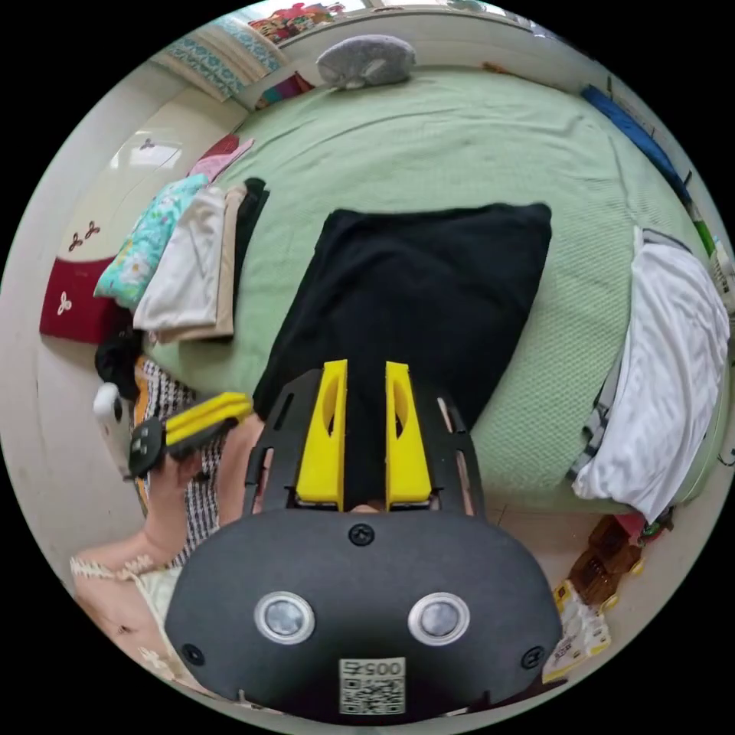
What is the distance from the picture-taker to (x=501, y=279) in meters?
0.175

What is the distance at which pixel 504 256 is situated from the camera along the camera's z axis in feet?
0.560

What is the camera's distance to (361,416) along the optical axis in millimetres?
244

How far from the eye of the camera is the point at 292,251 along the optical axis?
1.024ft

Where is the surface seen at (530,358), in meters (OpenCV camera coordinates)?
(0.168, -0.012, 0.185)

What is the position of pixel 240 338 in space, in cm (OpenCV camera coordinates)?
(-24.0, -5.9, 34.8)

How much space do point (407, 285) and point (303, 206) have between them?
0.274 meters

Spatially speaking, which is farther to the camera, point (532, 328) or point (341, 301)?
point (341, 301)

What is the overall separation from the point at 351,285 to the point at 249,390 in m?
0.249

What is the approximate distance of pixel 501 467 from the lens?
0.194 m

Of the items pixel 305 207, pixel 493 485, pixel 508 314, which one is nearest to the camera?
pixel 508 314

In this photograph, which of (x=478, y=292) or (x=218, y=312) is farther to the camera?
(x=218, y=312)

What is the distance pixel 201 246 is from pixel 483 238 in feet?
1.525

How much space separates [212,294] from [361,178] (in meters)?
0.329

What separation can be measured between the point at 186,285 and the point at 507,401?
0.548 meters

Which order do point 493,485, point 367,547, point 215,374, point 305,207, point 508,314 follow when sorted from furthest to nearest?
point 215,374 → point 305,207 → point 493,485 → point 508,314 → point 367,547

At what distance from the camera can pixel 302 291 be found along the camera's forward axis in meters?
0.292

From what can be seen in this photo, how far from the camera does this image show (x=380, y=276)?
24.3cm

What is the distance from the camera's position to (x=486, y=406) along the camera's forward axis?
20.0 cm

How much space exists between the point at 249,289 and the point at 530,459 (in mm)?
494

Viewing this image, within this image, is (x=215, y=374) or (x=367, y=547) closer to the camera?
(x=367, y=547)

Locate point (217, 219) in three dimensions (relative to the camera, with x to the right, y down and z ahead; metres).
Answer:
(-0.286, -0.281, 0.278)

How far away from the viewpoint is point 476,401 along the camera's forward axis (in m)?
0.197
